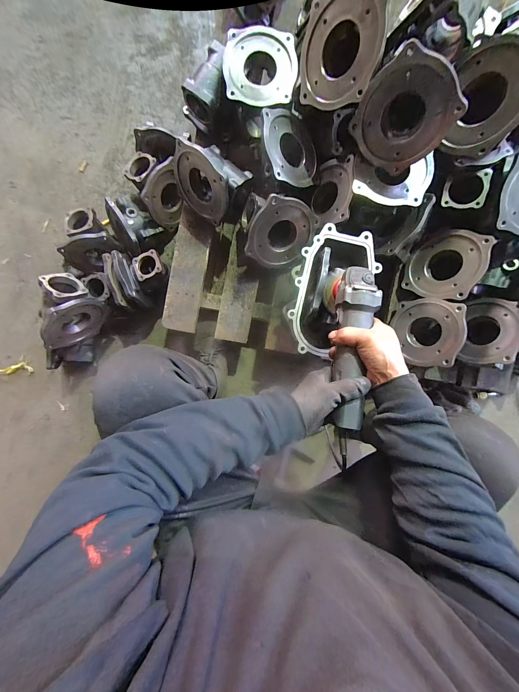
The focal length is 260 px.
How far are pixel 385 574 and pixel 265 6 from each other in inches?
44.93

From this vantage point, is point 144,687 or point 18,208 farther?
point 18,208

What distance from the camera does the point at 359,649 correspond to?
0.520ft

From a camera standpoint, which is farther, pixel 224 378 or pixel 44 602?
pixel 224 378

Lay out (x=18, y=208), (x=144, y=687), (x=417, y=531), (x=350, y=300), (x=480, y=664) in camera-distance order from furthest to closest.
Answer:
(x=18, y=208) → (x=350, y=300) → (x=417, y=531) → (x=480, y=664) → (x=144, y=687)

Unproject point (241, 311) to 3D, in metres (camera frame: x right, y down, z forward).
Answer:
(-0.048, -0.091, 0.681)

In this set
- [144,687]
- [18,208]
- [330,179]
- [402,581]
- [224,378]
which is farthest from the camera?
[18,208]

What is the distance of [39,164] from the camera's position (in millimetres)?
794

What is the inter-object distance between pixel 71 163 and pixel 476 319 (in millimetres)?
1225

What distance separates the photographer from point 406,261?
2.093 feet

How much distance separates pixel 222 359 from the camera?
73.6 cm

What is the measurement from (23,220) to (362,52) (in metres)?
1.008

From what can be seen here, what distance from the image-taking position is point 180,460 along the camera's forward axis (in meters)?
0.289

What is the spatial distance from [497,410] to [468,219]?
60.4 cm

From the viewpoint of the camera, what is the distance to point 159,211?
27.88 inches

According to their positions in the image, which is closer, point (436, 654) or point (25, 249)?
point (436, 654)

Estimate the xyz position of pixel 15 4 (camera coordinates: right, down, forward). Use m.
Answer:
(-0.713, -0.998, 0.751)

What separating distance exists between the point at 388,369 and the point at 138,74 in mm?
1096

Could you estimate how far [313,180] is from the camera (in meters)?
0.606

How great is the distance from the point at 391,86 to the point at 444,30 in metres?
0.206

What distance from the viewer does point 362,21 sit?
43.1cm

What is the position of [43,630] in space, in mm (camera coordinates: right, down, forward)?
(-117, 155, 139)

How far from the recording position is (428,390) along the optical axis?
772 mm
